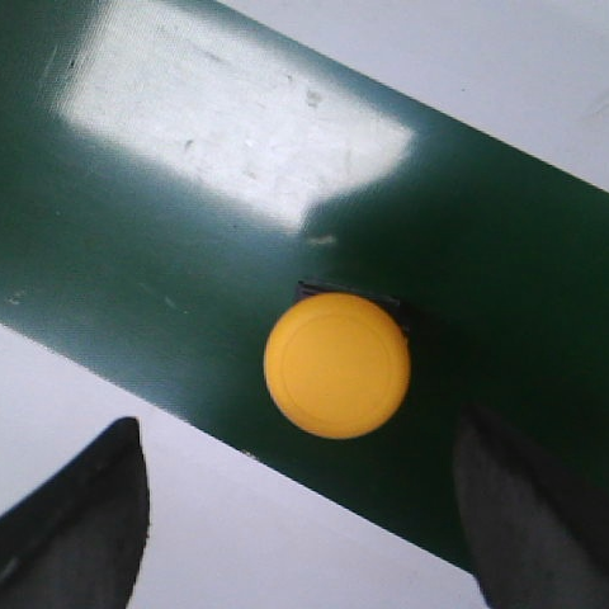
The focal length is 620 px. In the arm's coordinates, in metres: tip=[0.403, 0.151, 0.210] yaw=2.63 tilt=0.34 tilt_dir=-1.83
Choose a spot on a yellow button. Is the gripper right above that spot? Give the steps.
Yellow button: at (336, 354)
Spot straight below the gripper: (320, 421)
Offset right in the image ≈ 0.004 m
Offset up in the image ≈ 0.016 m
Image right, in the arm's axes = (cos(yaw), sin(yaw)) = (cos(2.63), sin(2.63)) = (-0.872, 0.490)
Image up, in the arm's axes = (-sin(yaw), cos(yaw)) = (-0.490, -0.872)
Move = offset right * image right + offset up * image up = 0.004 * (-0.872, 0.490) + 0.016 * (-0.490, -0.872) = (-0.011, -0.012) m
New position = tip + move = (0.403, 0.151) + (-0.011, -0.012) = (0.392, 0.139) m
Distance to move = sqrt((-0.011)^2 + (-0.012)^2) = 0.016 m
Lined up (within 0.02 m)? 0.016 < 0.02, so yes
